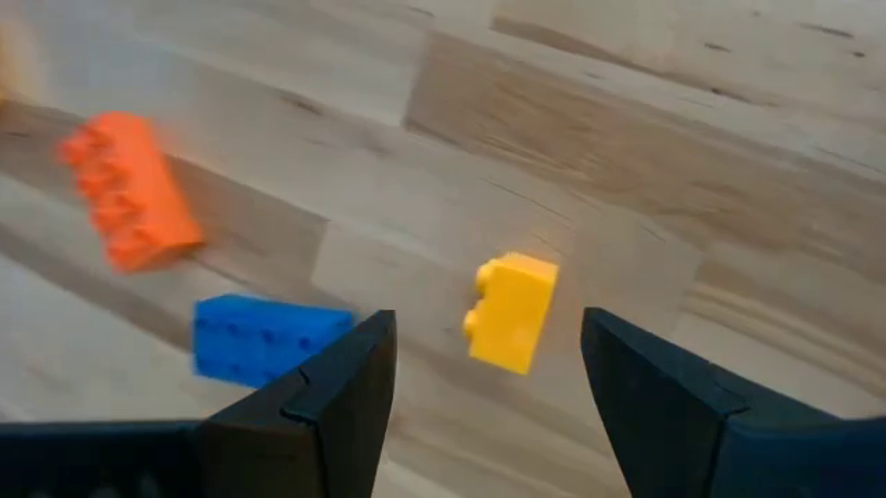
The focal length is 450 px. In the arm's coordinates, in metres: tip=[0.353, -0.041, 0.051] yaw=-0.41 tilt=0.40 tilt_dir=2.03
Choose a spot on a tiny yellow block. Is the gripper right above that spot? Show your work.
Tiny yellow block: pixel (511, 311)
Going straight down, the gripper lands at: (516, 298)
Gap right in the image: about -0.001 m
Gap up in the image: about -0.005 m
Image right, in the arm's axes = (cos(yaw), sin(yaw)) = (cos(-0.41), sin(-0.41)) = (0.917, -0.399)
Image up, in the arm's axes = (-sin(yaw), cos(yaw)) = (0.399, 0.917)
Move = gap right * image right + gap up * image up = -0.001 * (0.917, -0.399) + (-0.005) * (0.399, 0.917) = (-0.003, -0.004) m
New position = tip + move = (0.353, -0.041) + (-0.003, -0.004) = (0.350, -0.045) m
Distance to move = sqrt((-0.003)^2 + (-0.004)^2) = 0.005 m
Lined up (within 0.02 m)? 0.005 < 0.02, so yes
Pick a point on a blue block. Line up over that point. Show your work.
Blue block: pixel (263, 339)
Going straight down, the gripper lands at: (516, 298)
Gap right in the image: about -0.101 m
Gap up in the image: about -0.025 m
Image right, in the arm's axes = (cos(yaw), sin(yaw)) = (cos(-0.41), sin(-0.41)) = (0.917, -0.399)
Image up, in the arm's axes = (-sin(yaw), cos(yaw)) = (0.399, 0.917)
Move = gap right * image right + gap up * image up = -0.101 * (0.917, -0.399) + (-0.025) * (0.399, 0.917) = (-0.103, 0.017) m
New position = tip + move = (0.353, -0.041) + (-0.103, 0.017) = (0.250, -0.024) m
Distance to move = sqrt((-0.103)^2 + 0.017^2) = 0.104 m
Already lined up (within 0.02 m)? 0.104 >= 0.02, so no
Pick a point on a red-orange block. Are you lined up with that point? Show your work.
Red-orange block: pixel (132, 187)
Going straight down, the gripper lands at: (516, 298)
Gap right in the image: about -0.164 m
Gap up in the image: about 0.036 m
Image right, in the arm's axes = (cos(yaw), sin(yaw)) = (cos(-0.41), sin(-0.41)) = (0.917, -0.399)
Image up, in the arm's axes = (-sin(yaw), cos(yaw)) = (0.399, 0.917)
Move = gap right * image right + gap up * image up = -0.164 * (0.917, -0.399) + 0.036 * (0.399, 0.917) = (-0.136, 0.098) m
New position = tip + move = (0.353, -0.041) + (-0.136, 0.098) = (0.217, 0.057) m
Distance to move = sqrt((-0.136)^2 + 0.098^2) = 0.168 m
Lined up (within 0.02 m)? 0.168 >= 0.02, so no
